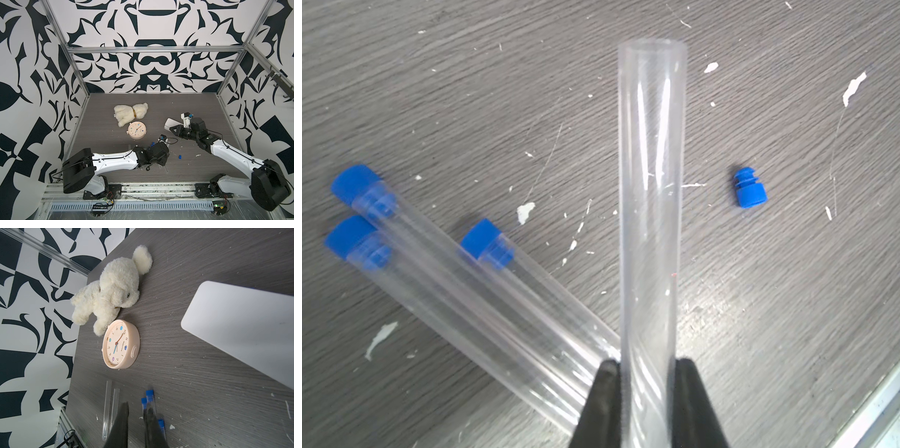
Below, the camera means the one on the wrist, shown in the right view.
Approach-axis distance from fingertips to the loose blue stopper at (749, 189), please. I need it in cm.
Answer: The loose blue stopper at (749, 189) is 11.4 cm ahead.
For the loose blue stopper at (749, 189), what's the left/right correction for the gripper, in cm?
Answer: 6.5 cm to the right, roughly.
